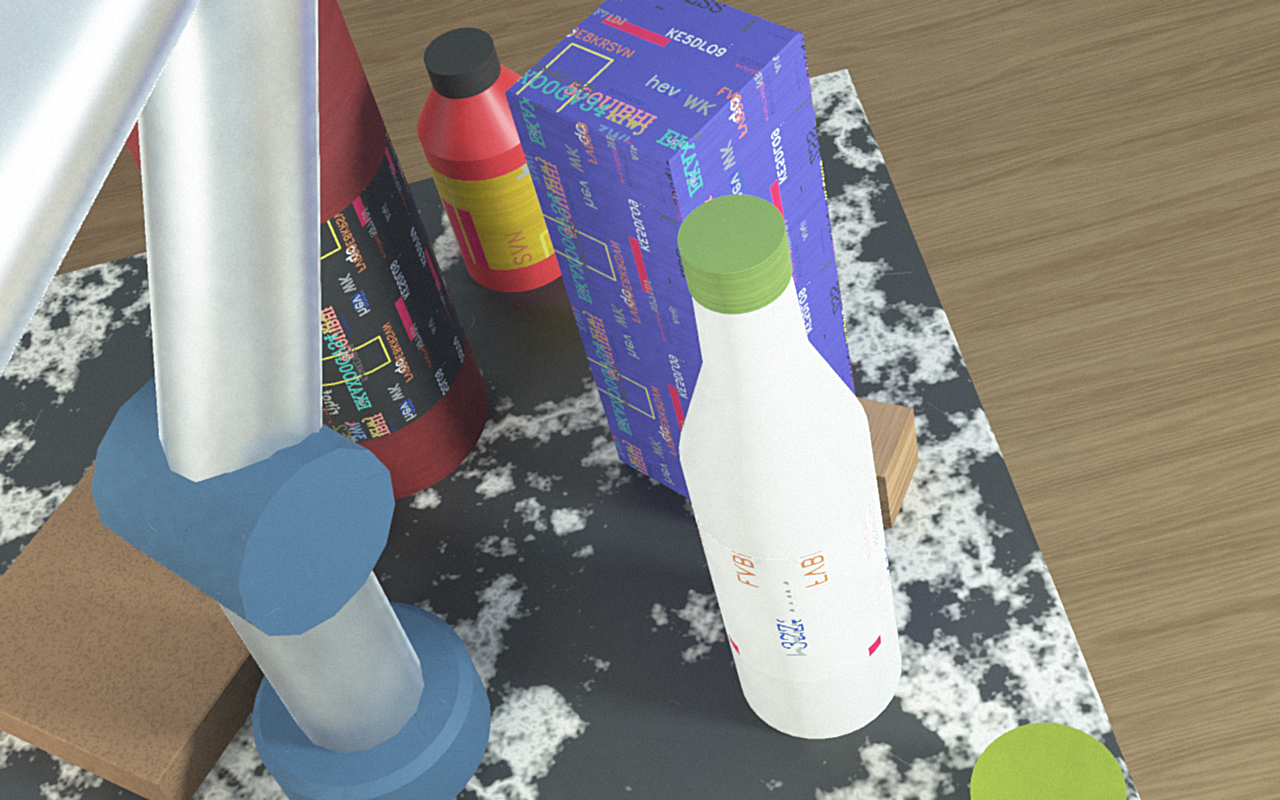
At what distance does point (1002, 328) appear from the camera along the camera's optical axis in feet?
5.242

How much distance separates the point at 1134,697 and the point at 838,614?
82.1cm

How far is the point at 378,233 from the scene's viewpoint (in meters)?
0.674

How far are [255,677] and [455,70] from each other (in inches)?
10.13

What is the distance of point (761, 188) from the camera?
2.022ft

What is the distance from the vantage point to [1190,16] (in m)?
1.806

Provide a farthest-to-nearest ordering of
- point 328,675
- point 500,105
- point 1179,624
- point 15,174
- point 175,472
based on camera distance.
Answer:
point 1179,624 > point 500,105 > point 328,675 > point 175,472 > point 15,174

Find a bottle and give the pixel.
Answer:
(783,486)

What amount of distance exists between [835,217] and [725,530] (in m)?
0.288

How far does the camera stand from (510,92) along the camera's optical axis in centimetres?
60.4

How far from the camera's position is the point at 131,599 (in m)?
0.726

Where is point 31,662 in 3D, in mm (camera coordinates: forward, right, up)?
(716, -238, -103)

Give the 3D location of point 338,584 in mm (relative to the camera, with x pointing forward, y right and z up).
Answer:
(573, -95, -58)

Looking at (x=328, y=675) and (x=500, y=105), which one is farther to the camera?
(x=500, y=105)

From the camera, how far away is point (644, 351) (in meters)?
0.671

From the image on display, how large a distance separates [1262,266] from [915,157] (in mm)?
341

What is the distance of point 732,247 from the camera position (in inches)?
19.71

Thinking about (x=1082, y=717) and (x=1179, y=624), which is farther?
(x=1179, y=624)
